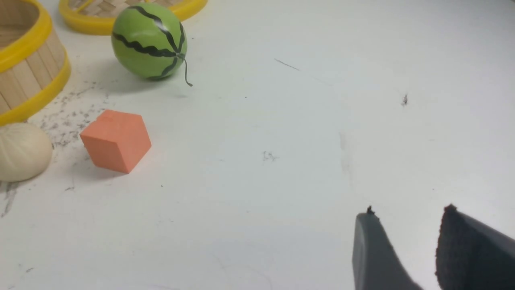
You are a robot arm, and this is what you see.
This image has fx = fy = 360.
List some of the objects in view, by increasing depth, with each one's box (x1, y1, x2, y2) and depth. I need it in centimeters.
1. orange cube: [80, 110, 151, 174], 28.2 cm
2. green toy watermelon: [111, 3, 192, 86], 35.7 cm
3. bamboo steamer basket: [0, 0, 71, 126], 35.9 cm

